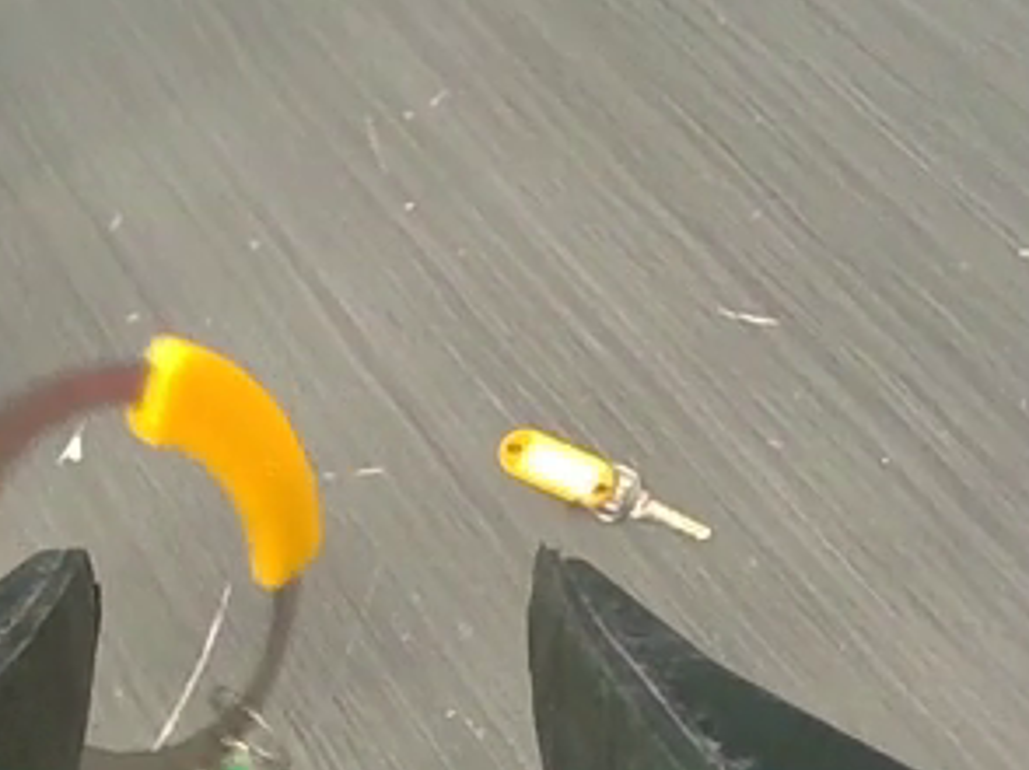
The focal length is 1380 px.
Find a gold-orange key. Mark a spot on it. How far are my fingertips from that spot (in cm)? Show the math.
Where the fingertips would meet: pixel (307, 583), depth ≈ 14.9 cm
Gold-orange key: pixel (561, 470), depth ≈ 55.1 cm
Ahead = object depth - fingertip depth = 55.1 - 14.9 = 40.2 cm
Right of the fingertips ≈ 9.6 cm
Down from the fingertips ≈ 0.3 cm
Total distance = sqrt(ahead^2 + right^2 + down^2) = sqrt(40.2^2 + 9.6^2 + 0.3^2) = 41.3 cm
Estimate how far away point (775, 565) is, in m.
0.526
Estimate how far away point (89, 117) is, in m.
0.686
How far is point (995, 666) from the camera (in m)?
0.496
